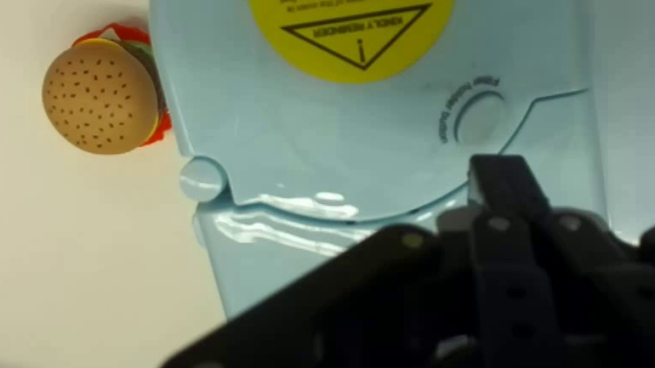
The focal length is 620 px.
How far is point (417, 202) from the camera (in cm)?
20.7
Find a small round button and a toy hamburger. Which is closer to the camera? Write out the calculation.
Small round button: pixel (481, 116), depth ≈ 19.9 cm
Toy hamburger: pixel (106, 112), depth ≈ 35.5 cm
Compare the depths: 19.9 < 35.5
Closer to the camera: small round button
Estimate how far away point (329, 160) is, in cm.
20.6
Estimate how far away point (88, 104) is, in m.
0.353
